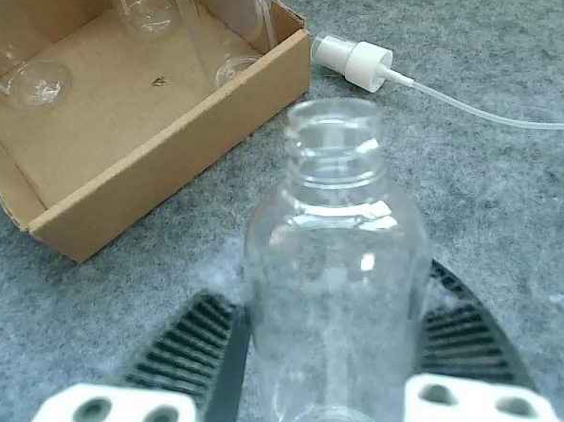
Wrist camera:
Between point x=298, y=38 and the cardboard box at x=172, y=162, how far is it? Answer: approx. 8.2 centimeters
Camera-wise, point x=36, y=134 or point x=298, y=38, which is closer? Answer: point x=298, y=38
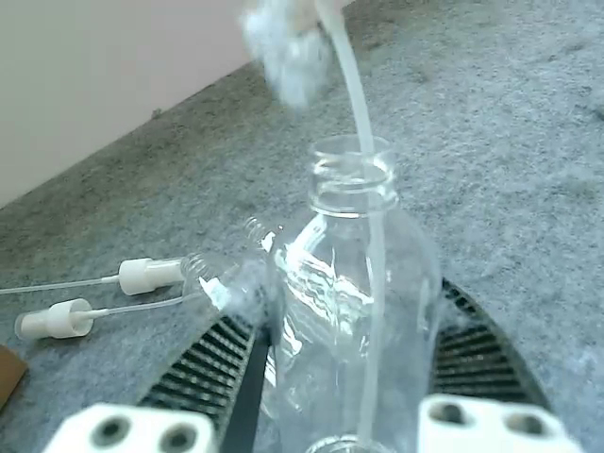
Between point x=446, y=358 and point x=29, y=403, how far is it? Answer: approx. 24.7 centimeters
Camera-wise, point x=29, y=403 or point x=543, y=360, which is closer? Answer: point x=543, y=360
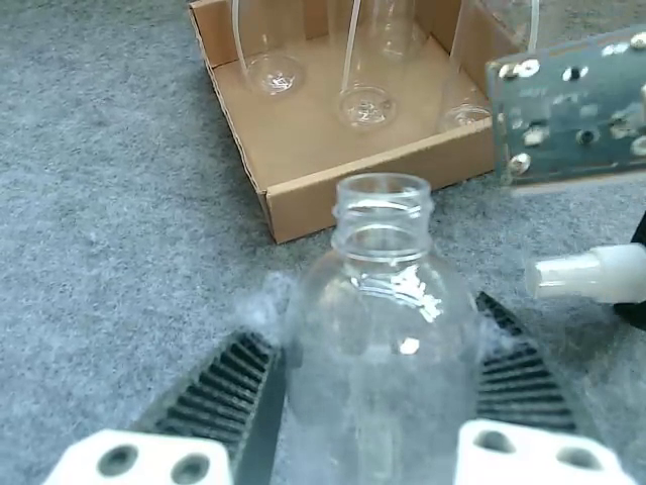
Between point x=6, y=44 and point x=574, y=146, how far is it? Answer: approx. 37.1 centimeters
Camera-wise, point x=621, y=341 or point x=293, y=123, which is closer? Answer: point x=621, y=341
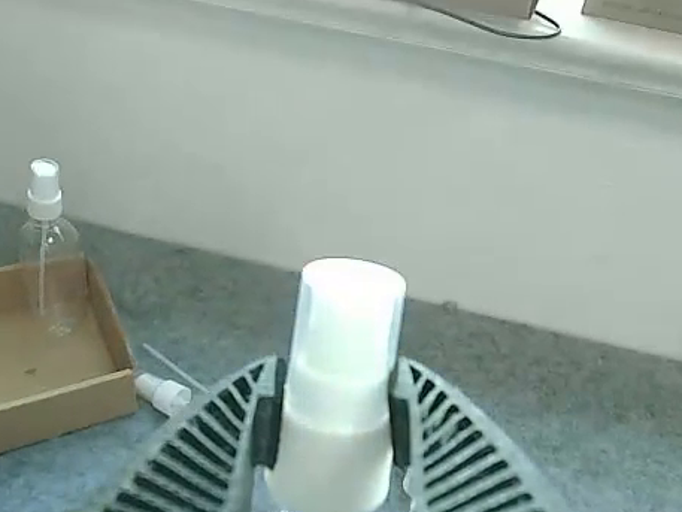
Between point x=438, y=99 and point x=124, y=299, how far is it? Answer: approx. 31.1 centimeters
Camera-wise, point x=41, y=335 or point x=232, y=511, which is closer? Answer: point x=232, y=511
